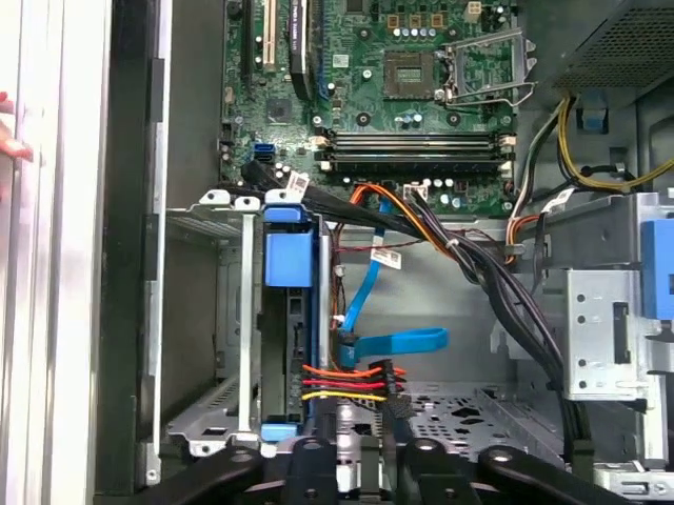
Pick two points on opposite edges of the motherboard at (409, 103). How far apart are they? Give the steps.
True size ≈ 24.7 cm
Edges: (223, 95), (516, 109)
Size in the image = √((516 − 223)² + (109 − 95)²) = 293 px
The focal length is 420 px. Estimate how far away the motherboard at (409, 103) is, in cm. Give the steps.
Depth = focal length × true size / size in the image = 420 × 24.7 / 293 = 35.4 cm
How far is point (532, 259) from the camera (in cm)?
29.8
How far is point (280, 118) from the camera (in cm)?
35.5
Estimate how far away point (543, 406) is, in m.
0.29
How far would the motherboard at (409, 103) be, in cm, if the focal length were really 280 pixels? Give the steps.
Depth = focal length × true size / size in the image = 280 × 24.7 / 293 = 23.6 cm
